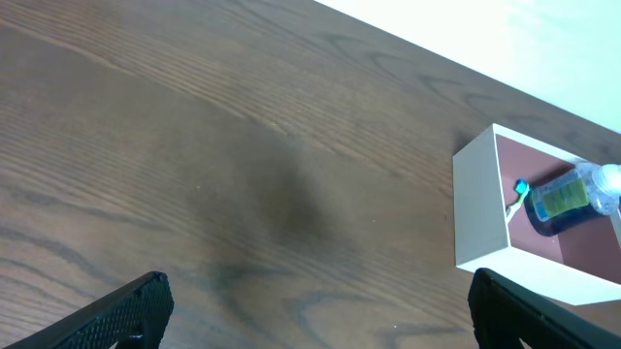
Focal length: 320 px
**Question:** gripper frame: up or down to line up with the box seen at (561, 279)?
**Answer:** Down.

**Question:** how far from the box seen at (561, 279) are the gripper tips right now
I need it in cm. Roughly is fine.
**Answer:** 43 centimeters.

